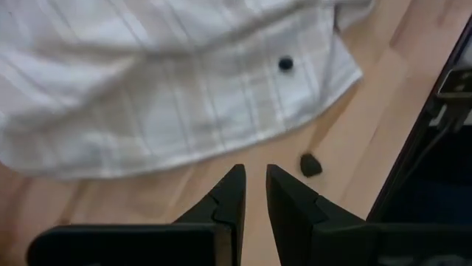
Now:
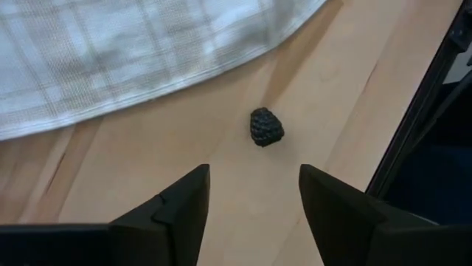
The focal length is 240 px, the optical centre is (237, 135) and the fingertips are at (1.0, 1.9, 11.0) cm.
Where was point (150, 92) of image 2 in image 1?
[243, 141]
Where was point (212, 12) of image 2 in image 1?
[283, 95]
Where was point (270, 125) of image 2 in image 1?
[311, 163]
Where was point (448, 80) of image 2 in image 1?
[430, 130]
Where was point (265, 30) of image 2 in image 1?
[313, 105]
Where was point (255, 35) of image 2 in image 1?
[307, 108]
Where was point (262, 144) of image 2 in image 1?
[307, 175]
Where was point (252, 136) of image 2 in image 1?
[301, 170]
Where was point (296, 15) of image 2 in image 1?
[331, 95]
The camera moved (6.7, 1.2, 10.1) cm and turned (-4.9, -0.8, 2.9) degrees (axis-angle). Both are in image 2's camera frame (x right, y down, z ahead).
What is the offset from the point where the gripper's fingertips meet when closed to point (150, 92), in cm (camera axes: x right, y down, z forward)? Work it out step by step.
In image 1: (243, 141)
Lens distortion: small
With the camera's turn undone = (243, 141) rotated by (4.9, 0.8, -2.9) degrees = (246, 120)
Parallax in x = 246 - 150 = 96 px
Pixels from centre = 246 - 237 = 9 px
Depth = (focal length · move right - pixels from centre · move ahead) / parallax = (240 · 6.7 - 9 · 10.1) / 96 = (1608 - 90.9) / 96 = 1517.1 / 96 = 15.8 cm
Right of the camera = (x - centre x) · depth / focal length = (150 - 237) · 15.8 / 240 = -5.7 cm
Down from the camera = (y - centre y) · depth / focal length = (92 - 135) · 15.8 / 240 = -2.8 cm
From the fingertips = (right, down, depth) - fingertips = (-5.7, -2.8, 15.8) - (1.0, 1.9, 11.0) = (-6.7, -4.7, 4.8) cm
Would the fingertips close on that exact spot? no
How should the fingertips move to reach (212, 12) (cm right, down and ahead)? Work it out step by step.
In image 1: (283, 95)
Lens distortion: small
With the camera's turn undone = (283, 95) rotated by (4.9, 0.8, -2.9) degrees = (285, 71)
Parallax in x = 285 - 212 = 73 px
Pixels from centre = 285 - 237 = 48 px
Depth = (focal length · move right - pixels from centre · move ahead) / parallax = (240 · 6.7 - 48 · 10.1) / 73 = (1608 - 484.8) / 73 = 1123.2 / 73 = 15.4 cm
Right of the camera = (x - centre x) · depth / focal length = (212 - 237) · 15.4 / 240 = -1.6 cm
Down from the camera = (y - centre y) · depth / focal length = (12 - 135) · 15.4 / 240 = -7.9 cm
From the fingertips = (right, down, depth) - fingertips = (-1.6, -7.9, 15.4) - (1.0, 1.9, 11.0) = (-2.6, -9.8, 4.4) cm
Would the fingertips close on that exact spot? no
